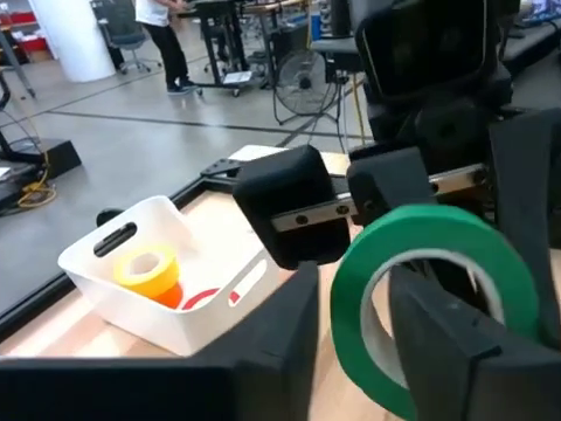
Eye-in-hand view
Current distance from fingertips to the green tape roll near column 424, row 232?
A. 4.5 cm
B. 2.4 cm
B.
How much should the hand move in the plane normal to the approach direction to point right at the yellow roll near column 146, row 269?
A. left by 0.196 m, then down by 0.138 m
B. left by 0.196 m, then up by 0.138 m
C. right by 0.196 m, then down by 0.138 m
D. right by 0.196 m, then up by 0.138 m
A.
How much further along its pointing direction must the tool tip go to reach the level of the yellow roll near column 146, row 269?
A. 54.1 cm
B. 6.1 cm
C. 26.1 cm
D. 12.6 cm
C.
